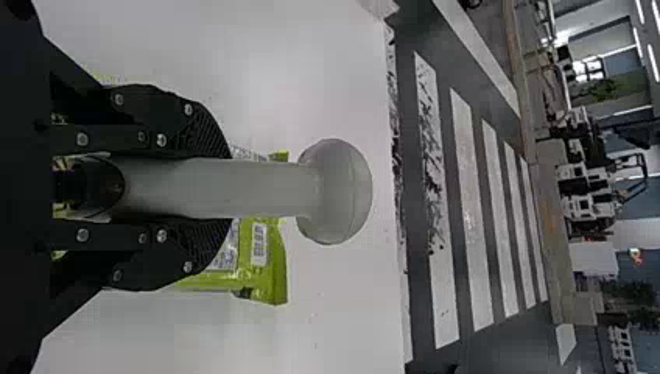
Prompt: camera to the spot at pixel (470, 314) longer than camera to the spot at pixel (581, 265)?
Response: no

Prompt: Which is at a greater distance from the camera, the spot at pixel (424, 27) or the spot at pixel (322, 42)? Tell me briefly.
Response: I'd go with the spot at pixel (424, 27).

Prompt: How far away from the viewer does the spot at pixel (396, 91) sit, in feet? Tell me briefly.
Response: I'd say 7.9 ft.

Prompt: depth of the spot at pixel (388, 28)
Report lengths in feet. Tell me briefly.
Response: Around 8.1 ft.

